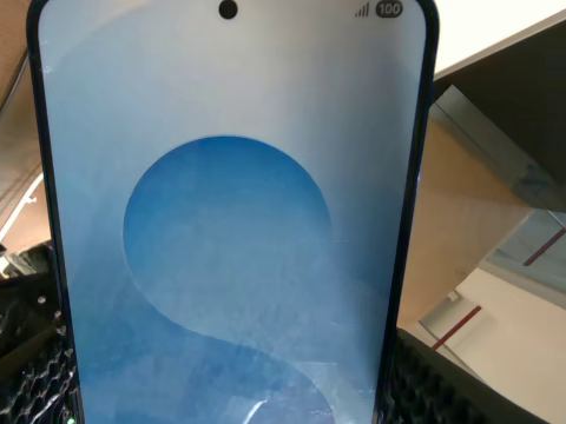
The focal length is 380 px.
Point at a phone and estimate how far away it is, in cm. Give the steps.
Location: (232, 111)
Opposite edges: (50, 212), (412, 212)
Span in pixels = 412 - 50 = 362 px
True span ≈ 7.9 cm
Distance = focal length × true span / span in pixels = 380 × 7.9 / 362 = 8.3 cm
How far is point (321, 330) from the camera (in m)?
0.090
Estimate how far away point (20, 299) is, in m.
0.391
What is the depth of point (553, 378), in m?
1.964
